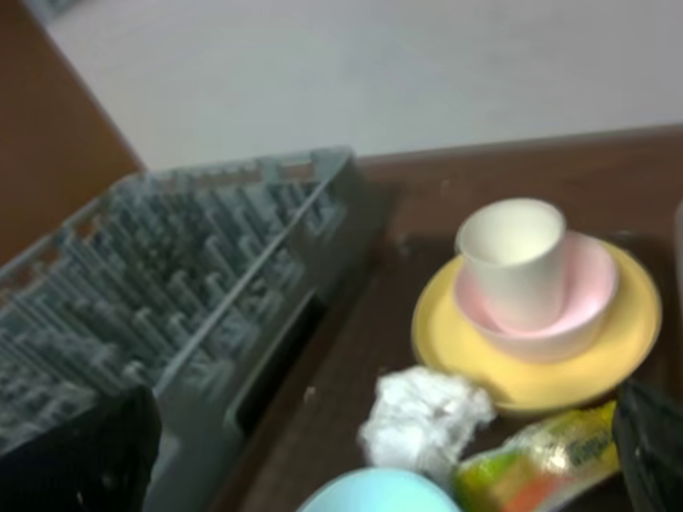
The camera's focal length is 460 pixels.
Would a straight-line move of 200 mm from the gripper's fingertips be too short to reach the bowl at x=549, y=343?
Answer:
yes
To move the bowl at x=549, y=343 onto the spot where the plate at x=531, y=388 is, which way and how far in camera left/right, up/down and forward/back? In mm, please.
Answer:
left: 8 mm, then down: 35 mm, then forward: 14 mm
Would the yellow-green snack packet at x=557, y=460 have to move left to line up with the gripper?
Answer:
yes
